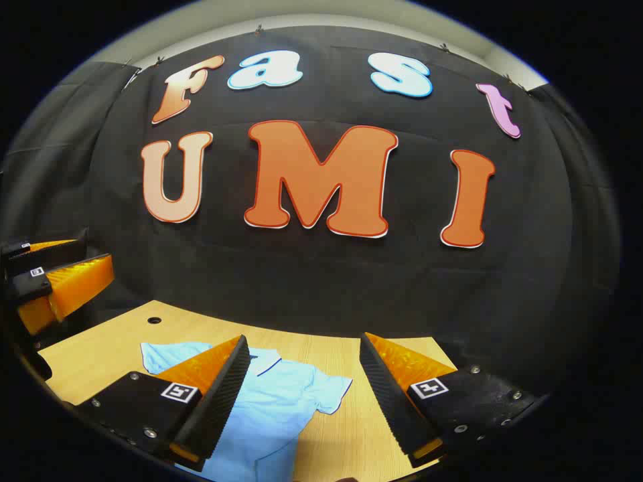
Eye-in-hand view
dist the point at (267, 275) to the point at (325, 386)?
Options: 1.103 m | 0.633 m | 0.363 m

0.363 m

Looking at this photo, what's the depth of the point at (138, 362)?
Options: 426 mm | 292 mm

292 mm

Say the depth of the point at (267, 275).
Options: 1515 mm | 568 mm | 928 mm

568 mm

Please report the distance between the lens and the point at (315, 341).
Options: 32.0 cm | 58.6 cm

58.6 cm

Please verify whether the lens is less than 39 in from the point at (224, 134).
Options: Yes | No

Yes

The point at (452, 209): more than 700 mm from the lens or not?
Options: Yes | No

No

